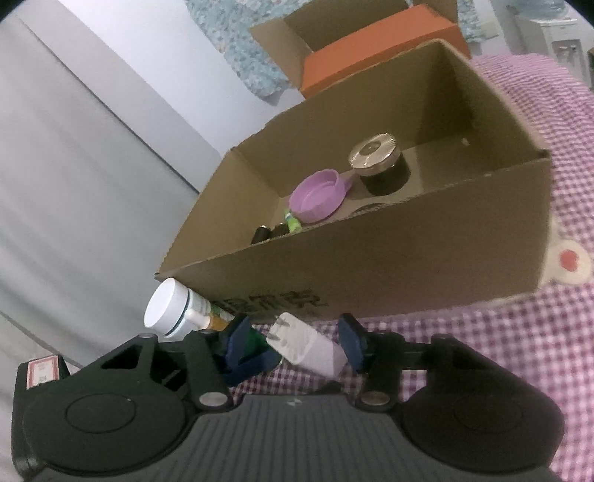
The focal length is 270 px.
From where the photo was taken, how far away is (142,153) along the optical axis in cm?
107.0

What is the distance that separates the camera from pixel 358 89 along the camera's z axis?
255mm

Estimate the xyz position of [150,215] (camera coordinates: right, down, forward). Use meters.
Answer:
(-0.647, -0.169, 1.116)

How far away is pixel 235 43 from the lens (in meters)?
1.108

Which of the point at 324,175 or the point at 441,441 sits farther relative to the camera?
the point at 324,175

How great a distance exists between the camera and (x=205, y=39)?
107.0 cm

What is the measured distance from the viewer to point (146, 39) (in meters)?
0.779

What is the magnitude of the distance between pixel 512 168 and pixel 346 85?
0.235m

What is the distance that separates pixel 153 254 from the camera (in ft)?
3.688

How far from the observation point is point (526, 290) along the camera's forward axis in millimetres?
132

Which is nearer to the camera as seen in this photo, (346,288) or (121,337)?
(346,288)

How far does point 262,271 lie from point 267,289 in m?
0.029

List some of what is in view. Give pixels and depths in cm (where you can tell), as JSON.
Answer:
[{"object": "orange box", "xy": [371, 56], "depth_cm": 48.4}, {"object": "purple lid", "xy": [319, 197]}, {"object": "gold lid", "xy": [382, 163], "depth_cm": 24.8}, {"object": "charger", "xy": [308, 349], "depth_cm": 17.2}]

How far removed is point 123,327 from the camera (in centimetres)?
95.6

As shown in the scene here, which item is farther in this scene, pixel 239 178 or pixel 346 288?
pixel 239 178

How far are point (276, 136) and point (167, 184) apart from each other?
1.034m

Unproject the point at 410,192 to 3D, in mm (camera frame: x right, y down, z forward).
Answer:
(116, -61, 257)

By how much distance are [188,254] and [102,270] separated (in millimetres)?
926
